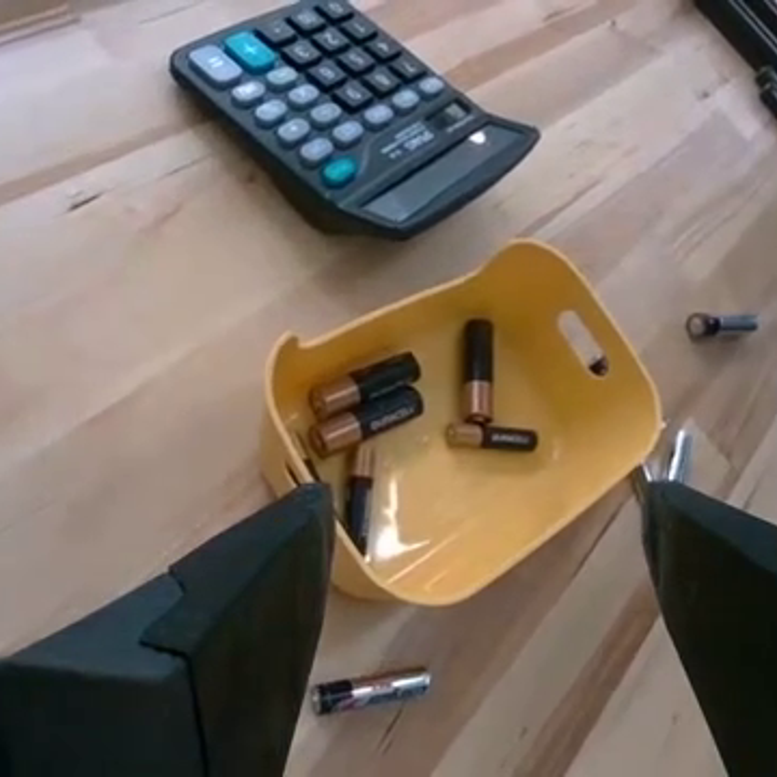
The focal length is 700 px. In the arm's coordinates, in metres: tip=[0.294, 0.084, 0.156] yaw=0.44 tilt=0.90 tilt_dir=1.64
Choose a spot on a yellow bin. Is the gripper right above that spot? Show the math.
Yellow bin: pixel (614, 439)
Where the gripper would land: (265, 647)
Gap right in the image ≈ 0.131 m
Gap up in the image ≈ 0.085 m
Image right, in the arm's axes = (cos(yaw), sin(yaw)) = (cos(0.44), sin(0.44)) = (0.905, 0.426)
Image up, in the arm's axes = (-sin(yaw), cos(yaw)) = (-0.426, 0.905)
Move = gap right × image right + gap up × image up = 0.131 × (0.905, 0.426) + 0.085 × (-0.426, 0.905) = (0.082, 0.133) m
Target = tip + move = (0.294, 0.084) + (0.082, 0.133) = (0.376, 0.217) m
Length of the move = √(0.082² + 0.133²) = 0.156 m
Lined up (within 0.02 m)? 0.156 ≥ 0.02, so no
